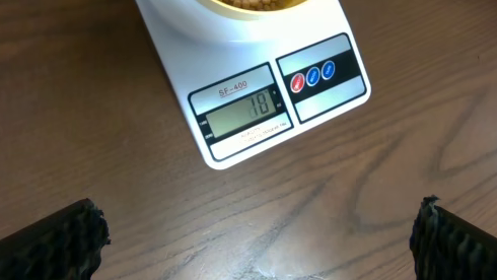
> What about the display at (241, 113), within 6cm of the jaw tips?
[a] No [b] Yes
a
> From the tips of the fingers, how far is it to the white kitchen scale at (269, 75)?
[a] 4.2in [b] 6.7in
b
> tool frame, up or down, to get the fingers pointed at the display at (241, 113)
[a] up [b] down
b
